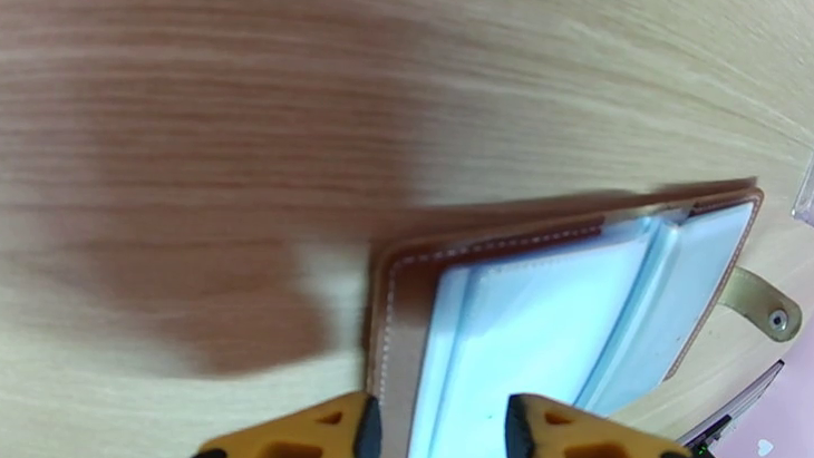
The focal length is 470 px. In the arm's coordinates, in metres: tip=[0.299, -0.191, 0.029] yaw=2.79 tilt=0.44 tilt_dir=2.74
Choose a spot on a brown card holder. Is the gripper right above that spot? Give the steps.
Brown card holder: at (407, 271)
Spot straight below the gripper: (417, 365)
Offset right in the picture ~ 0.000 m
Offset up in the picture ~ 0.027 m
Picture right, in the arm's axes = (cos(yaw), sin(yaw)) = (cos(2.79), sin(2.79)) = (-0.939, 0.344)
Picture up, in the arm's axes = (-sin(yaw), cos(yaw)) = (-0.344, -0.939)
Move = offset right * picture right + offset up * picture up = 0.000 * (-0.939, 0.344) + 0.027 * (-0.344, -0.939) = (-0.009, -0.025) m
Target = tip + move = (0.299, -0.191) + (-0.009, -0.025) = (0.290, -0.216) m
Length of the move = sqrt((-0.009)**2 + (-0.025)**2) = 0.027 m
Lined up (within 0.02 m)? 0.027 >= 0.02, so no
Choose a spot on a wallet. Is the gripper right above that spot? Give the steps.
Wallet: at (577, 307)
Spot straight below the gripper: (417, 365)
Offset right in the picture ~ 0.044 m
Offset up in the picture ~ 0.002 m
Picture right, in the arm's axes = (cos(yaw), sin(yaw)) = (cos(2.79), sin(2.79)) = (-0.939, 0.344)
Picture up, in the arm's axes = (-sin(yaw), cos(yaw)) = (-0.344, -0.939)
Move = offset right * picture right + offset up * picture up = 0.044 * (-0.939, 0.344) + 0.002 * (-0.344, -0.939) = (-0.042, 0.013) m
Target = tip + move = (0.299, -0.191) + (-0.042, 0.013) = (0.257, -0.178) m
Length of the move = sqrt((-0.042)**2 + 0.013**2) = 0.044 m
Lined up (within 0.02 m)? 0.044 >= 0.02, so no
